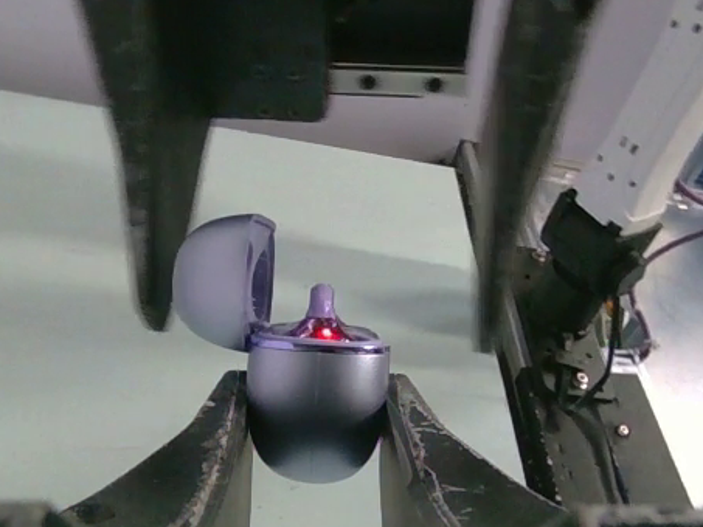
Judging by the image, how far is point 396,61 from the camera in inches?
8.10

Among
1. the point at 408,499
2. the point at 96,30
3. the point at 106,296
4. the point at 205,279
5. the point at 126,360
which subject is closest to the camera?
the point at 408,499

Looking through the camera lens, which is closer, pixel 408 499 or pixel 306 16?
pixel 408 499

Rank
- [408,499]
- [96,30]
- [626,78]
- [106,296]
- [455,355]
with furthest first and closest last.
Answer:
[626,78], [455,355], [106,296], [96,30], [408,499]

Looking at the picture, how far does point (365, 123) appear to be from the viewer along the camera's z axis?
86.5cm

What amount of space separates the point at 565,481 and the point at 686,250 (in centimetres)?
42.4

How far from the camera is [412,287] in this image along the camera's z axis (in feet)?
2.18

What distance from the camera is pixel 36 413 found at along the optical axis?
1.540 feet

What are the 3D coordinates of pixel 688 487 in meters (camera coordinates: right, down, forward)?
(0.280, 0.187, 0.550)

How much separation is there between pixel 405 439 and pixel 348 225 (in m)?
0.61

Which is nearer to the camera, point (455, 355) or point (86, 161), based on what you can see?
point (455, 355)

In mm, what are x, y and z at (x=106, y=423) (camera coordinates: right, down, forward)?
(-180, 117, 476)

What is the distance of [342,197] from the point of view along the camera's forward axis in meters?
0.75

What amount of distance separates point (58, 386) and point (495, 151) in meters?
0.44

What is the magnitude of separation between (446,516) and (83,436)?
0.45 metres

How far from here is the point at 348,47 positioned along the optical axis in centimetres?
20.6

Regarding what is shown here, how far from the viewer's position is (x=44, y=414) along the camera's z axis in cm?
46.9

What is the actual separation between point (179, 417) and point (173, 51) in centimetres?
37.5

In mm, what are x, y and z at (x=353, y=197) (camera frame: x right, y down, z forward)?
(1, -73, 754)

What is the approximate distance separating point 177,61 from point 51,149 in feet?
1.94

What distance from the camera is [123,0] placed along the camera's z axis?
15.2 centimetres

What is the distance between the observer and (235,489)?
8.7 centimetres
